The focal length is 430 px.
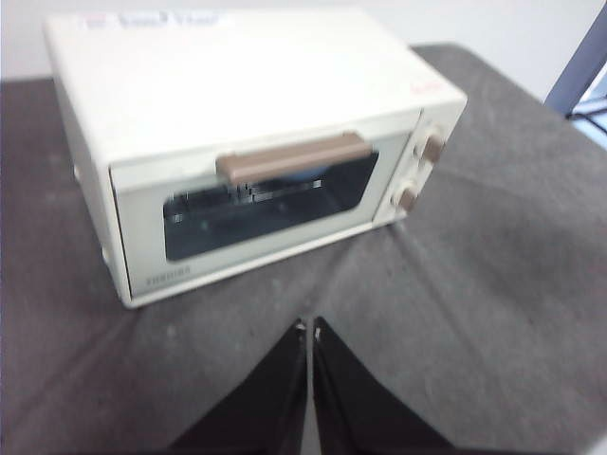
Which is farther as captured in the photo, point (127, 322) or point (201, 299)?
point (201, 299)

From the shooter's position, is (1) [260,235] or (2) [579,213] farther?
(2) [579,213]

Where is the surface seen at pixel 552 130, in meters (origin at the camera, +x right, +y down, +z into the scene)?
(0.506, -0.205, 0.907)

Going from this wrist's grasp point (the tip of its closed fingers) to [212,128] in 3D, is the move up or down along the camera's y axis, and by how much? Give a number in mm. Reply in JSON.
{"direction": "up", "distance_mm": 103}

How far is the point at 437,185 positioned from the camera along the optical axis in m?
0.69

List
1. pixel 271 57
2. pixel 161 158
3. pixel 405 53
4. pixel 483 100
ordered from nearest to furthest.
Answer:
pixel 161 158, pixel 271 57, pixel 405 53, pixel 483 100

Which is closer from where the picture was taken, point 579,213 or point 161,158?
point 161,158

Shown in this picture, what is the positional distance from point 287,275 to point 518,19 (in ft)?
3.68

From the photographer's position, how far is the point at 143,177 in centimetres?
31.0

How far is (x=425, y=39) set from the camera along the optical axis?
1089 mm

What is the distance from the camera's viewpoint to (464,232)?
63.0 centimetres

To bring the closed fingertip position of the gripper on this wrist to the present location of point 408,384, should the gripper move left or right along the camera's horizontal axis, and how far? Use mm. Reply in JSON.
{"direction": "right", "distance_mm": 101}

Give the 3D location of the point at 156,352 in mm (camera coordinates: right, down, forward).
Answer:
(-148, 119, 415)

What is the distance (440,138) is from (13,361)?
46.3 centimetres

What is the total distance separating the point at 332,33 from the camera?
0.49m

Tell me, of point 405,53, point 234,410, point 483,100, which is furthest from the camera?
point 483,100

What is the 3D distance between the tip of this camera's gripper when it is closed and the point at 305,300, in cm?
36.3

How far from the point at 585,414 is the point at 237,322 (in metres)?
0.39

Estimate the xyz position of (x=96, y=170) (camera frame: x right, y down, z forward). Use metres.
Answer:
(-0.146, -0.039, 0.295)

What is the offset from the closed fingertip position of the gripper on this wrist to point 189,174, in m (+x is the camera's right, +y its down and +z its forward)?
(-0.093, -0.068, 0.198)

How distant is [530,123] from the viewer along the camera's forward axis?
907mm

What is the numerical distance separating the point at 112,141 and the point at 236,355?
0.24 metres

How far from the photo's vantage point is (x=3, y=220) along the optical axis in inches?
18.91

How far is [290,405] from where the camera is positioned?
0.264ft

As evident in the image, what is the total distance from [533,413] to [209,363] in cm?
33.9

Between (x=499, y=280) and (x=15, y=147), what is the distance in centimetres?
65.8

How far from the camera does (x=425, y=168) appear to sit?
0.51 metres
